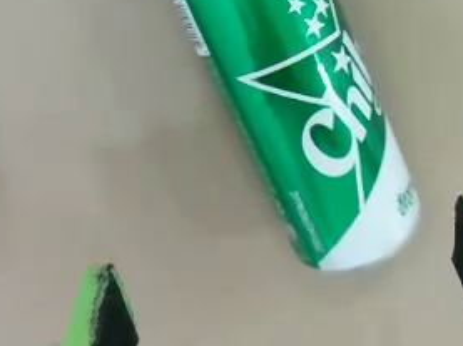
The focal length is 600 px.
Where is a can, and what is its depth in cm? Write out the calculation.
Location: (290, 82)
Opposite edges: (237, 116), (362, 60)
Size in pixels = sqrt((362 - 237)**2 + (116 - 60)**2) = 137 px
Physical size ~ 4.6 cm
Depth = focal length * physical size / size in pixels = 600 * 4.6 / 137 = 20.1 cm
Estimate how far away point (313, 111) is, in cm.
19.1
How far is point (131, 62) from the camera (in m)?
0.236
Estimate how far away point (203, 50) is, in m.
0.196
